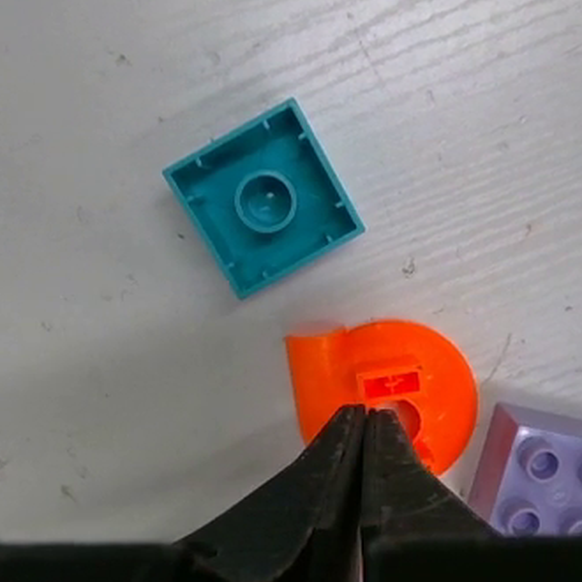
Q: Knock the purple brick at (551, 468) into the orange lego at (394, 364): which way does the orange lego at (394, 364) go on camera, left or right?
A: Left.
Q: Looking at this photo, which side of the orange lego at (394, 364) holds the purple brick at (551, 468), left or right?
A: Right.
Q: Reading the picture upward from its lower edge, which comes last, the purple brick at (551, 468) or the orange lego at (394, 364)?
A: The orange lego.
